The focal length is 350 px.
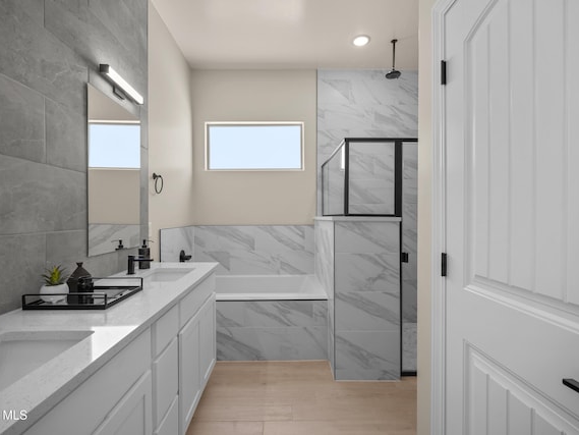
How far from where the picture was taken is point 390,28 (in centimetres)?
337

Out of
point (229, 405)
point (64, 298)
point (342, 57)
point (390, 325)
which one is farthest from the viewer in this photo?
point (342, 57)

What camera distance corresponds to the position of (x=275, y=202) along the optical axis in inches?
171

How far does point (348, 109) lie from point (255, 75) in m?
1.23

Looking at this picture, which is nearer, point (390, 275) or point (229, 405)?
point (229, 405)

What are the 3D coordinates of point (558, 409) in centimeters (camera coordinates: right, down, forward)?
(66, 47, 86)

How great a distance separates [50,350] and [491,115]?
1.58 m

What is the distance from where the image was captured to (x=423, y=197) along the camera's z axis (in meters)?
1.62

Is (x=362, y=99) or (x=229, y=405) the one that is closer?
(x=229, y=405)

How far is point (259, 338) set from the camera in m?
3.19

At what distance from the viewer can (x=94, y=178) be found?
195 centimetres

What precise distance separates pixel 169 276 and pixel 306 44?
2.77 meters

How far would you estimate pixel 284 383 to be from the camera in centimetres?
277

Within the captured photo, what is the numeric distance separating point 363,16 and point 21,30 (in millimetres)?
2730

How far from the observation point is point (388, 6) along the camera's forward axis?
118 inches

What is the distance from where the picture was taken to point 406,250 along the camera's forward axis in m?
3.32

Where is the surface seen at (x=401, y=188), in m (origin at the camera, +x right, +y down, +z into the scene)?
(0.97, -0.25, 3.02)

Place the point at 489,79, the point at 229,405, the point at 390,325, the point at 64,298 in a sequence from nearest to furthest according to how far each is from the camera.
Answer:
the point at 489,79, the point at 64,298, the point at 229,405, the point at 390,325

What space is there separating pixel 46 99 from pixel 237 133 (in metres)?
2.96

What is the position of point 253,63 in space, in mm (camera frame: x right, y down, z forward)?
(-428, -1843, 4135)

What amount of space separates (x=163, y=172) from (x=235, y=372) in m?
1.89

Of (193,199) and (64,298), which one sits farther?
(193,199)

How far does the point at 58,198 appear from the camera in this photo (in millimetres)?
1621
